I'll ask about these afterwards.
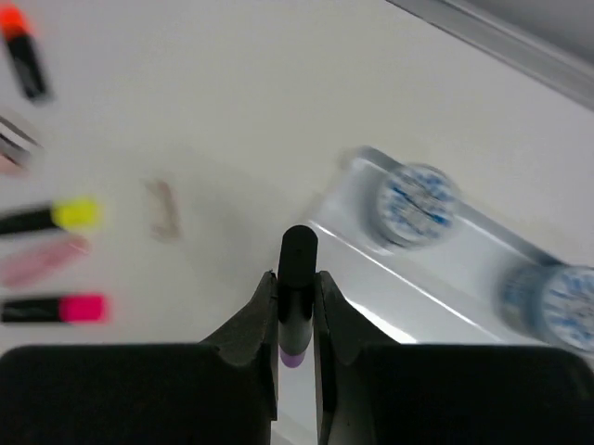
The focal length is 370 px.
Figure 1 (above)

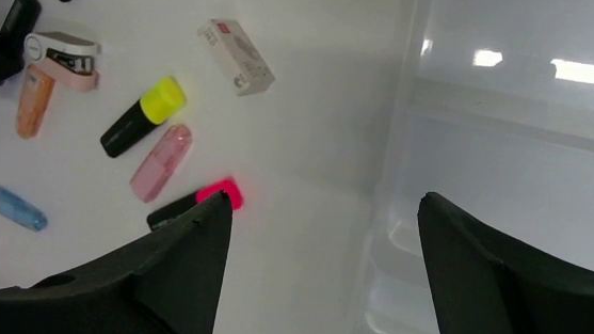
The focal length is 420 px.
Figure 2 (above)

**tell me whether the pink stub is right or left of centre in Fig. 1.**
left

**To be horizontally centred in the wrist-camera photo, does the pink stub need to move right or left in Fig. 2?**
right

